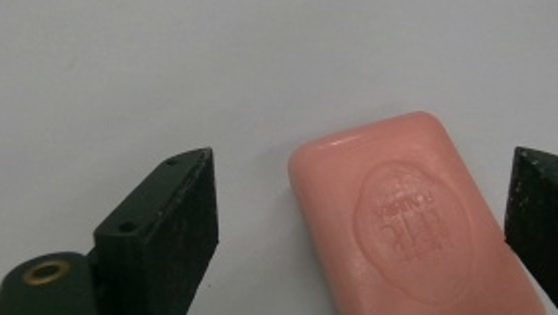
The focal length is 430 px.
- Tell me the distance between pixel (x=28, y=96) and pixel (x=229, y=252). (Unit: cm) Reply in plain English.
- The 3D distance between pixel (x=28, y=96) and pixel (x=229, y=252) comes to 11 cm.
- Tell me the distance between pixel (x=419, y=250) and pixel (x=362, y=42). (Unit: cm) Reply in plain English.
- The 3D distance between pixel (x=419, y=250) and pixel (x=362, y=42) comes to 10 cm.
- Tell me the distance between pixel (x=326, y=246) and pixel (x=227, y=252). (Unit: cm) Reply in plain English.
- The 3D distance between pixel (x=326, y=246) and pixel (x=227, y=252) comes to 4 cm.
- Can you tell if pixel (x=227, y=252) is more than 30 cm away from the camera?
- Nope.
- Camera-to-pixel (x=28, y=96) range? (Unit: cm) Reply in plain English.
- The camera is separated from pixel (x=28, y=96) by 18 cm.
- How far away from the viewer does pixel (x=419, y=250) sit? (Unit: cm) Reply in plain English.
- The range from the camera to pixel (x=419, y=250) is 12 cm.
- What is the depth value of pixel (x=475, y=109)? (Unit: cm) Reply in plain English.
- The distance from the camera to pixel (x=475, y=109) is 17 cm.
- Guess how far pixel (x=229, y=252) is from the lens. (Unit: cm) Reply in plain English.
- Measured from the camera, pixel (x=229, y=252) is 15 cm away.
